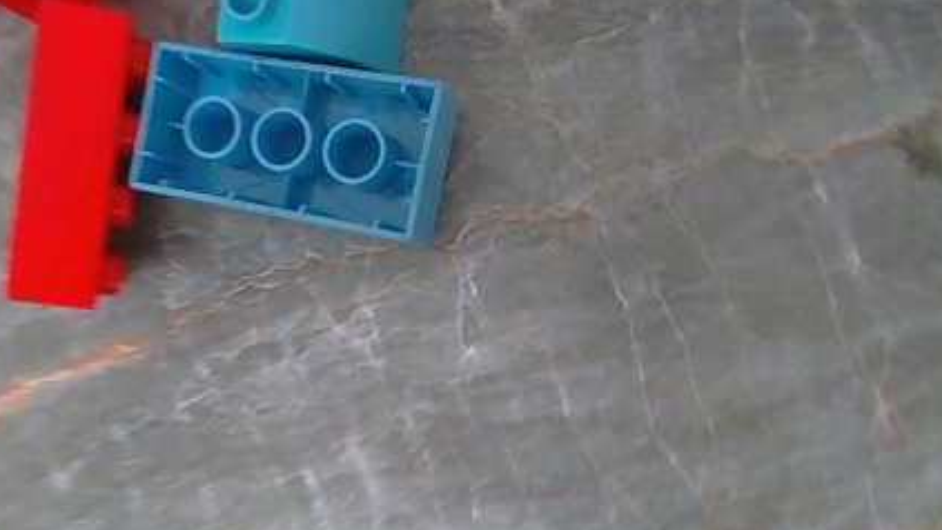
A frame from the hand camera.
> How wide does the hand have to open to take the red brick seen at (76, 150) (millimeters)?
That'd be about 23 mm.
> Where along the depth axis is the long light blue brick seen at (286, 139), counting from the camera (millimeters)?
That's 186 mm.
> Guess how far the red brick seen at (76, 150) is from the lens. Report lengths in millimeters.
I'd say 186 mm.
> Could you tell me how long the red brick seen at (76, 150) is in the real world (millimeters)?
Maybe 64 mm.
> Taking depth into account, what's the distance between the long light blue brick seen at (286, 139) and the red brick seen at (76, 150) (millimeters)?
About 45 mm, straight-line.
